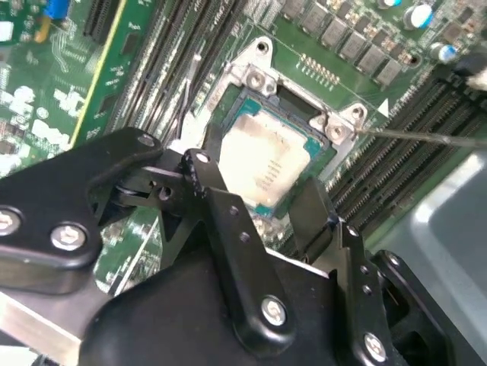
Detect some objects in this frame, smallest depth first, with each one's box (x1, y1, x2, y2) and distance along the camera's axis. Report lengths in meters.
green motherboard: [0, 0, 485, 294]; 0.148 m
green circuit board: [0, 0, 484, 292]; 0.153 m

